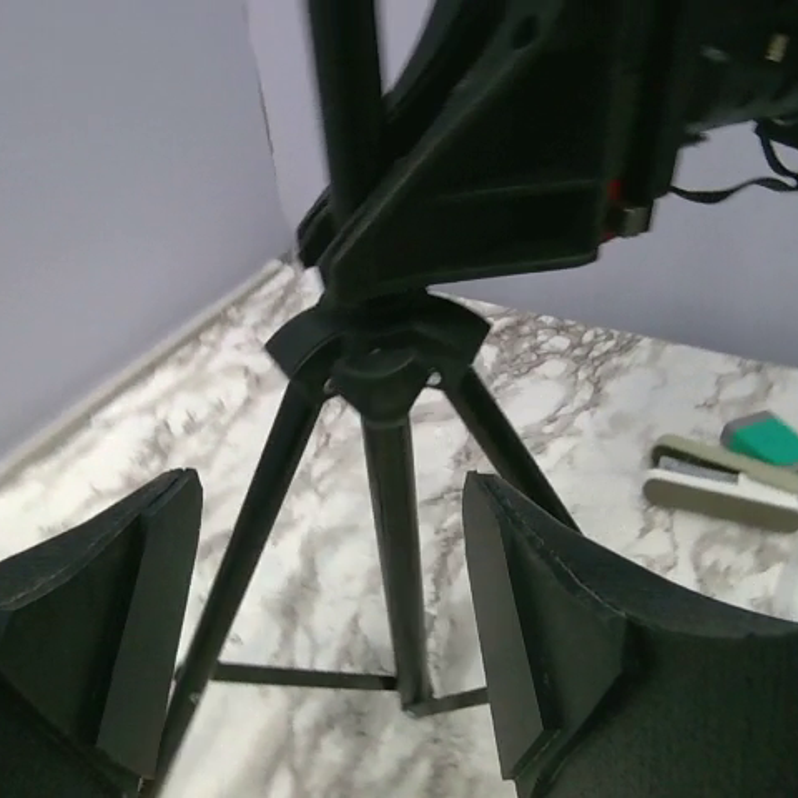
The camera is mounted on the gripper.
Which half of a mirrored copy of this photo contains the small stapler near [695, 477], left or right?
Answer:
left
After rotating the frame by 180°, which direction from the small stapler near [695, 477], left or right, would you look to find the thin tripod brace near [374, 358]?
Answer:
right
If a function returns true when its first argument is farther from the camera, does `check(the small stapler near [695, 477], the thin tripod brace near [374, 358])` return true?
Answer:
yes
